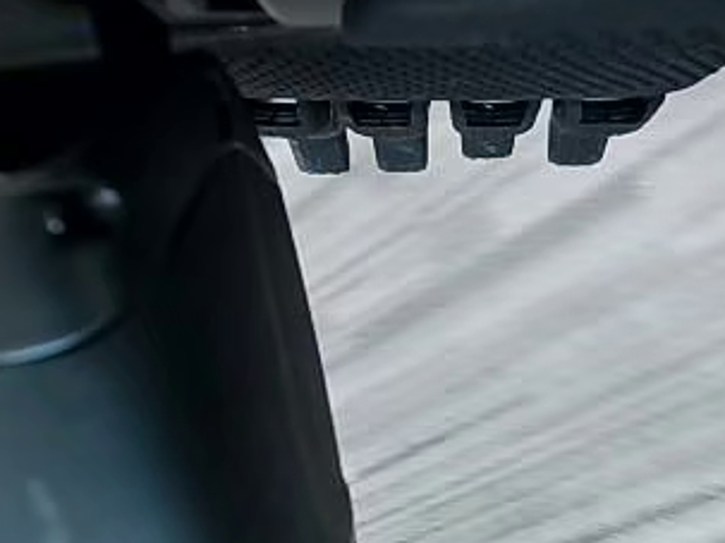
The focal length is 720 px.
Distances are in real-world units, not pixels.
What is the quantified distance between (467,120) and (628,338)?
55.0cm

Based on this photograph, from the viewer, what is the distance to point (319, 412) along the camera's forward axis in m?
0.07

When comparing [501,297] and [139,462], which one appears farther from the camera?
[501,297]

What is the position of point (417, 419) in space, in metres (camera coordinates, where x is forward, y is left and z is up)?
(0.724, -0.056, -0.150)

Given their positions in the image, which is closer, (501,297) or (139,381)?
(139,381)

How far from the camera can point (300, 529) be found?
6.5cm

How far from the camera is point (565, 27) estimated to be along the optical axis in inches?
2.49

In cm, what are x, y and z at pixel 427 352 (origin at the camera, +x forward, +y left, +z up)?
(73.1, -6.6, -8.2)

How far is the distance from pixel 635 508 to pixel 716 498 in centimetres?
6.7

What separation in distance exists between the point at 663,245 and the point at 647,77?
576 millimetres

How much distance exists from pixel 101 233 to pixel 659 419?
1.981 ft

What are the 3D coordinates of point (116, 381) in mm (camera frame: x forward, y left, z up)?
(51, 16, -7)

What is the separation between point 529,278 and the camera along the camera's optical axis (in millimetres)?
675

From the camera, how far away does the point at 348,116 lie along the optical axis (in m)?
0.11

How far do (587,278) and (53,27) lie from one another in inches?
24.66

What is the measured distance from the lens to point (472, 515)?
0.66 metres

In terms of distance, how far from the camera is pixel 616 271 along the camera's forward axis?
62.5cm

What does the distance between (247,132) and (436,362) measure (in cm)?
67.2

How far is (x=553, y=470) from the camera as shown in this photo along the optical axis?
2.046ft

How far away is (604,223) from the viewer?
0.64 meters
